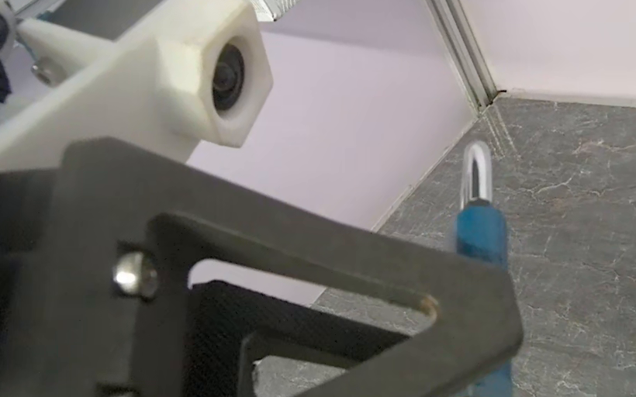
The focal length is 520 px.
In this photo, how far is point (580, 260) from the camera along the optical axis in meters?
0.450

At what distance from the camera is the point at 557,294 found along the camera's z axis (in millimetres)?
440

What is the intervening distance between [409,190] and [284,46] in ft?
0.801

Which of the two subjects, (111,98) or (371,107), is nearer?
(111,98)

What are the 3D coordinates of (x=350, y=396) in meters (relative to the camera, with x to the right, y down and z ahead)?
(0.005, 0.029, 0.081)

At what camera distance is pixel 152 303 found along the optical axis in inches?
3.55

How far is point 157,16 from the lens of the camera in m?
0.154

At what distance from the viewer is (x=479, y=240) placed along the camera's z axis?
0.336 feet

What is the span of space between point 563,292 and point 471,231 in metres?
0.390

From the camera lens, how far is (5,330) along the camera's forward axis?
3.28 inches

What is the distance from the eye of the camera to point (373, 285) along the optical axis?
0.093m

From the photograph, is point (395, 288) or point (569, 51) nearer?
point (395, 288)

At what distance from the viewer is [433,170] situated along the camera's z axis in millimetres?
717

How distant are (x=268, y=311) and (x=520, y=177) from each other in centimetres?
51.7

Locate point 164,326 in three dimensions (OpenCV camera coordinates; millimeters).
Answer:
(-24, 20, 92)

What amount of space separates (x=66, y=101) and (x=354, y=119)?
605 millimetres

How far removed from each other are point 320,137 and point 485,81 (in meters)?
0.277

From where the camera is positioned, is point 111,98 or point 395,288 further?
point 111,98

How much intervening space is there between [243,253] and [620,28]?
1.984ft

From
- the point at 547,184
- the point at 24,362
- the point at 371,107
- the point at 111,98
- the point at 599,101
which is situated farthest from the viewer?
the point at 371,107

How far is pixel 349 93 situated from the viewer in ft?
2.344

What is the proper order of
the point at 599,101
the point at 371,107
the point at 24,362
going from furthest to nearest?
the point at 371,107
the point at 599,101
the point at 24,362

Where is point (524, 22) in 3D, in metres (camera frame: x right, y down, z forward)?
(0.273, -0.217, 0.663)
